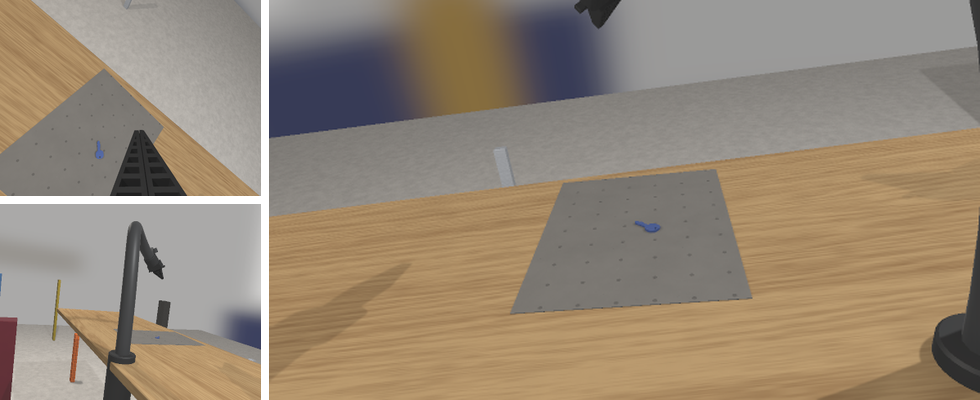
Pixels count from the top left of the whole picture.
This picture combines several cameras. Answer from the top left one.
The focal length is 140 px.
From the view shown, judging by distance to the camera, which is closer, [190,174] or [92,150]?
[92,150]

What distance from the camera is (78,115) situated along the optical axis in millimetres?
393

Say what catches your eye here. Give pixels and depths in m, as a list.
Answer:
- key (99, 151): 0.384 m

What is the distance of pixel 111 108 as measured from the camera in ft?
1.439

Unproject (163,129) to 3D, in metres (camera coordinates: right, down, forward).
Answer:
(0.114, 0.107, 0.493)

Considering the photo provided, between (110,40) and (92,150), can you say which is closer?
(92,150)

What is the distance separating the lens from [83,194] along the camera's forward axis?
1.131ft

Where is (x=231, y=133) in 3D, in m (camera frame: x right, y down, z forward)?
(1.353, 0.476, 1.931)

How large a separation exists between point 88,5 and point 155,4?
1062 mm

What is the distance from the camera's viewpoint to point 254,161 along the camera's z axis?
1.943 metres

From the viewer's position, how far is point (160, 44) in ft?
6.267

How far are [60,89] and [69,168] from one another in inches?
8.17

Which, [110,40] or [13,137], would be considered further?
[110,40]

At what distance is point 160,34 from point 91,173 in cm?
200.8

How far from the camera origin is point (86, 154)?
0.373 m

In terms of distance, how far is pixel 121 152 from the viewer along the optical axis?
0.411m

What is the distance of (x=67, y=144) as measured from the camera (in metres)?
0.363

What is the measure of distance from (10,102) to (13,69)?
0.089 metres
